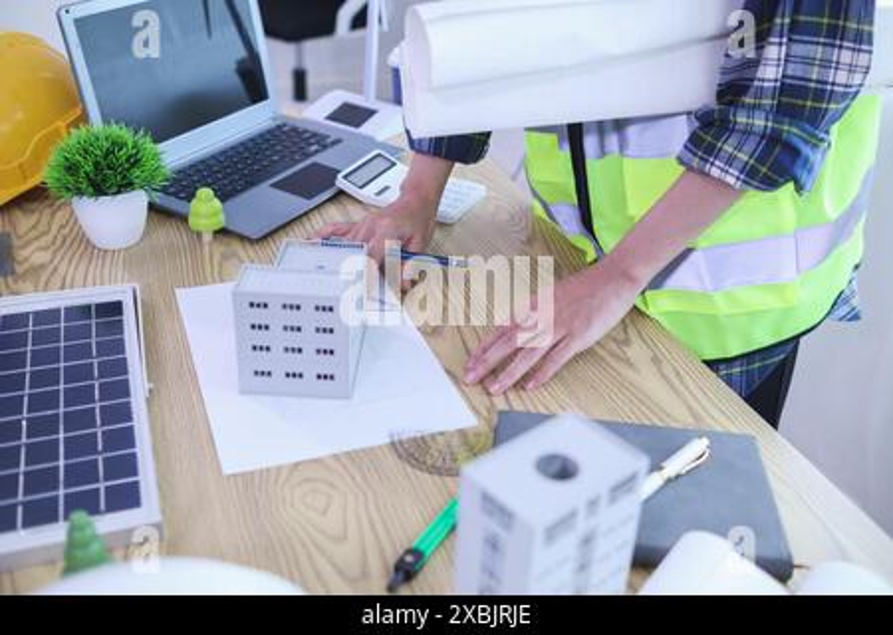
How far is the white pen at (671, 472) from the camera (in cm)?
69.4
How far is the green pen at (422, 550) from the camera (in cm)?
62.9
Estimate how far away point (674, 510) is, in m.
0.678
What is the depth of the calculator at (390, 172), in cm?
113.7
